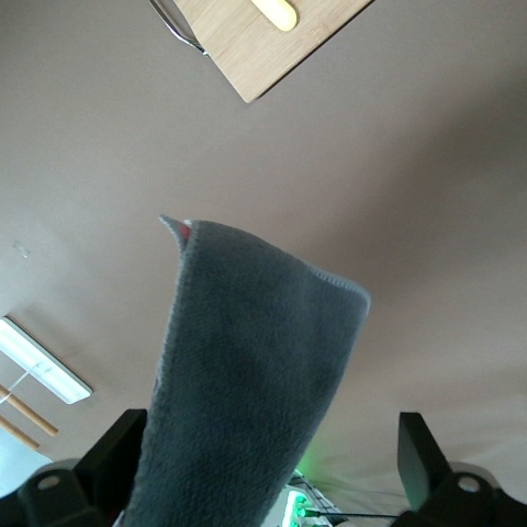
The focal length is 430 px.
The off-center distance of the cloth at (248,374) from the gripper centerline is 0.012 meters to the left.
